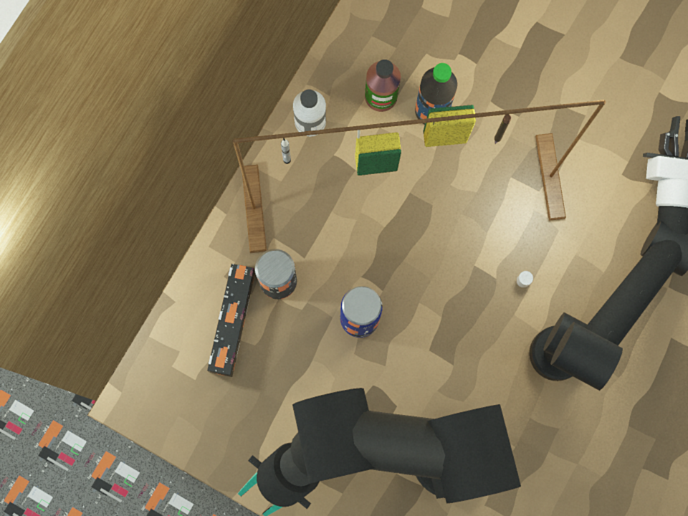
What distance is the bottle at (x=309, y=111) from the camera at?
About 1.84 meters.
Which would the camera see as farther away: the sponge at (x=378, y=153) or the spot at (x=247, y=227)?
The spot at (x=247, y=227).
Compute the depth of the spot at (x=259, y=223) in camera coordinates.
About 1.89 meters.
Depth to the marker at (x=502, y=128), please.
About 1.58 meters.
Which is the closer of the two, the spot at (x=299, y=48) or the spot at (x=450, y=104)?
The spot at (x=450, y=104).
For this image, determine the depth of the spot at (x=664, y=312).
About 1.88 meters.
